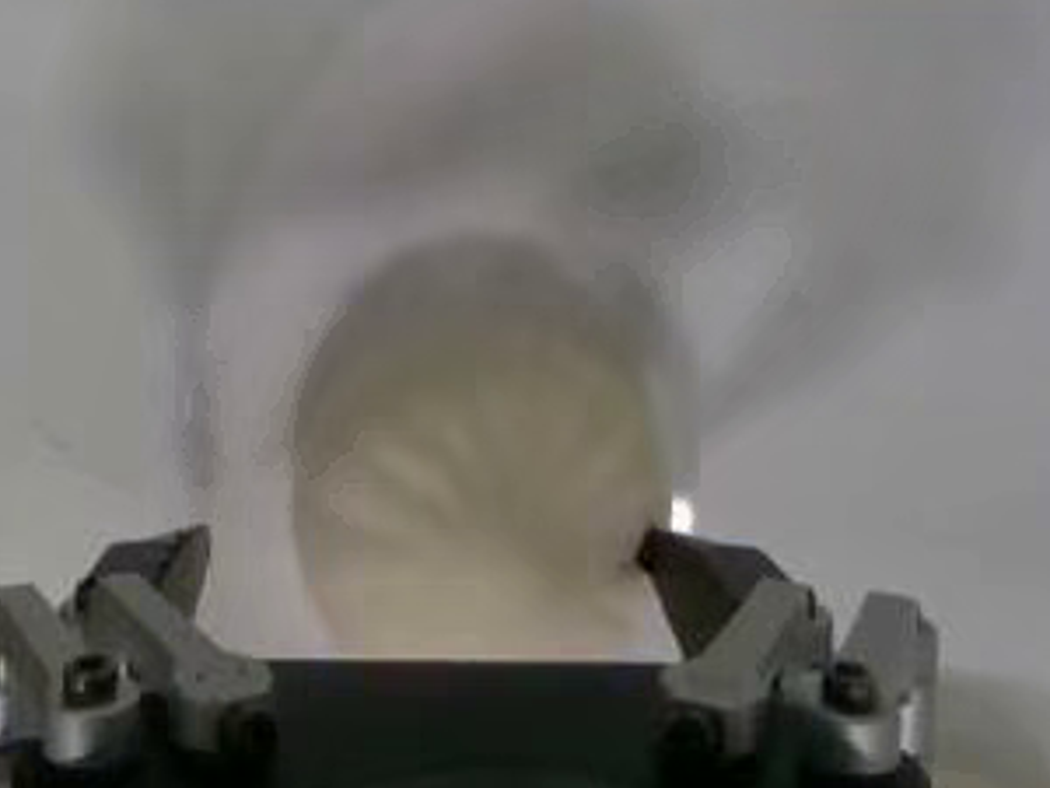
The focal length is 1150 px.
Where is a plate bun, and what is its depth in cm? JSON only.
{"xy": [481, 460], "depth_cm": 21.6}
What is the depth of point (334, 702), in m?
0.16
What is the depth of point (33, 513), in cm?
27.5
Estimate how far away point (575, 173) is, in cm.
25.3
